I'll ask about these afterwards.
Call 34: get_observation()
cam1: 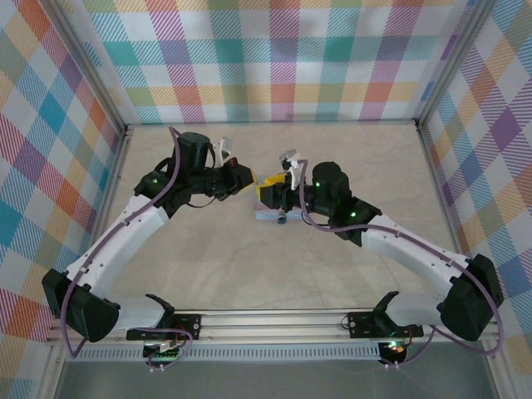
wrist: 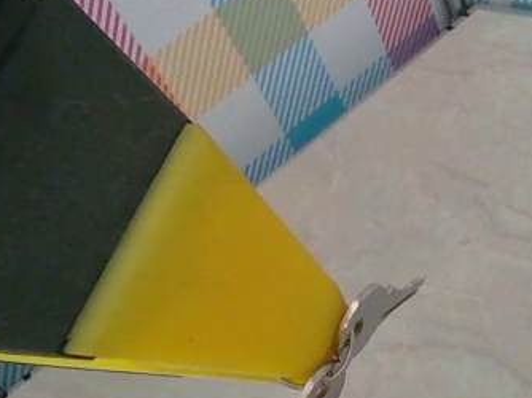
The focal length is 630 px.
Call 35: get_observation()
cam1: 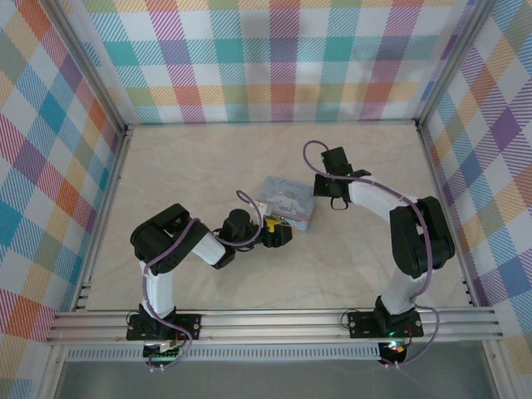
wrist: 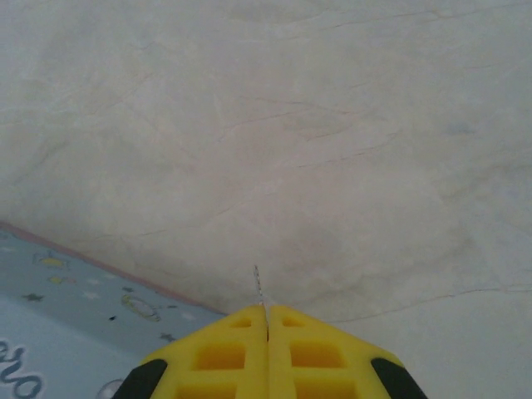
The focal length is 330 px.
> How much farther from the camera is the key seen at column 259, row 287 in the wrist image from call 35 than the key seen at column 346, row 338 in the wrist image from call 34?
2.4 inches.
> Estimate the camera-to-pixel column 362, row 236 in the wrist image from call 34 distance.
Approx. 21.7 inches.
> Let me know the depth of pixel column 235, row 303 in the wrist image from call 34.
Approx. 3.5 inches.
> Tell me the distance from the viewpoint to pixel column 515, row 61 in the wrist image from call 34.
Approx. 25.0 inches.
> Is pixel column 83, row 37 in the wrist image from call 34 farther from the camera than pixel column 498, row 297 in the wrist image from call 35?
No.
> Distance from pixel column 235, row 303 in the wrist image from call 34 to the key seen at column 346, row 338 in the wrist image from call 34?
Approx. 0.8 inches.
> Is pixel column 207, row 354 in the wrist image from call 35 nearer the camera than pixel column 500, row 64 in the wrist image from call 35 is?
Yes.
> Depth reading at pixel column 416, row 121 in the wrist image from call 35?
Approx. 6.2 inches.
